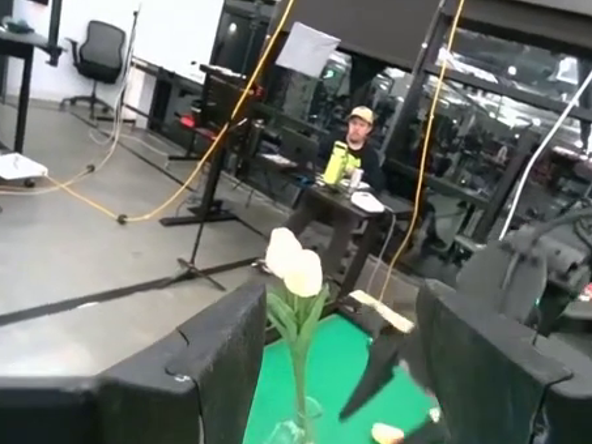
From the viewpoint, the spot at x=262, y=238 is farther than the spot at x=13, y=24 by approximately 0.95 metres.
The range from the camera to the spot at x=55, y=77 is 4.81 metres.
The camera is separated from the spot at x=39, y=358 by 1.68 metres.
The nearer to the camera, of the spot at x=197, y=48 and the spot at x=218, y=248, is the spot at x=218, y=248.
The distance from the camera to the spot at x=128, y=50 is 4.97 metres.
Measured point to point, the spot at x=39, y=358 and the spot at x=218, y=248 are 1.55 metres apart.
